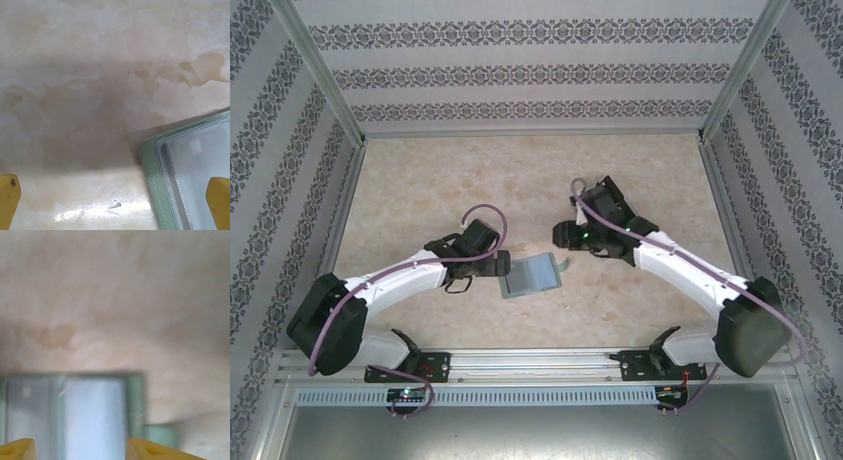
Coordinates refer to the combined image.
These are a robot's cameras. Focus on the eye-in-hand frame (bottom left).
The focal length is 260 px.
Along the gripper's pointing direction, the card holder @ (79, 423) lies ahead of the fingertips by 11.8 cm.
